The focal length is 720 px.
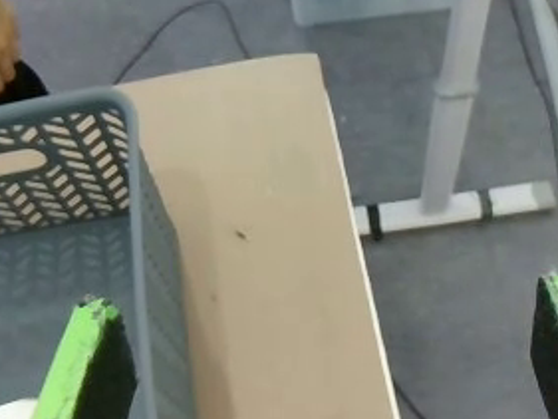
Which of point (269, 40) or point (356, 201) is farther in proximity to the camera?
point (269, 40)

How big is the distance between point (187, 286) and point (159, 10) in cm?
141.4

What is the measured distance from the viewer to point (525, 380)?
1250mm

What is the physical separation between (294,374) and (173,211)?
137 millimetres

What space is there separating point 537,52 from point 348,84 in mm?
451

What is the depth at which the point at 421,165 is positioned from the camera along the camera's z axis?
1.476m

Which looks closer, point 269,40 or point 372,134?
point 372,134

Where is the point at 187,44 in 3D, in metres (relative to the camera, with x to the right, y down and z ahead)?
(-0.221, -0.388, 1.686)

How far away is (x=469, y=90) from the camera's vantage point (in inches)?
39.62

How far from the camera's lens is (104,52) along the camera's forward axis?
67.08 inches

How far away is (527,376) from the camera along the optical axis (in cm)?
125.1

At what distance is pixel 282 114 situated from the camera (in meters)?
0.505

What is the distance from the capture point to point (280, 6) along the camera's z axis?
170.8 centimetres

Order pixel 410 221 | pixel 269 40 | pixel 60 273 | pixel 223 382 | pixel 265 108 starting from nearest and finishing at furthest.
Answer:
pixel 223 382 < pixel 60 273 < pixel 265 108 < pixel 410 221 < pixel 269 40

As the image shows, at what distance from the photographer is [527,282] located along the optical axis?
133.2 cm

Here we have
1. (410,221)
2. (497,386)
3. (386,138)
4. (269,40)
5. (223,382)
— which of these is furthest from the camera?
(269,40)

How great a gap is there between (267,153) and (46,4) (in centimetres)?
152.4

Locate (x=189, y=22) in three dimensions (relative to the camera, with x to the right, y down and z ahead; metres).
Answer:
(-0.222, -0.449, 1.714)

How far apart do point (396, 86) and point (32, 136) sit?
1268 mm

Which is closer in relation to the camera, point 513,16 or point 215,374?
point 215,374

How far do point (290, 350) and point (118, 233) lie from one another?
139 millimetres

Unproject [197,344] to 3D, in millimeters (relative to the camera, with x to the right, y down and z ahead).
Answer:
(-50, 83, 438)

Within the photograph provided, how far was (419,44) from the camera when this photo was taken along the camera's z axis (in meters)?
1.616
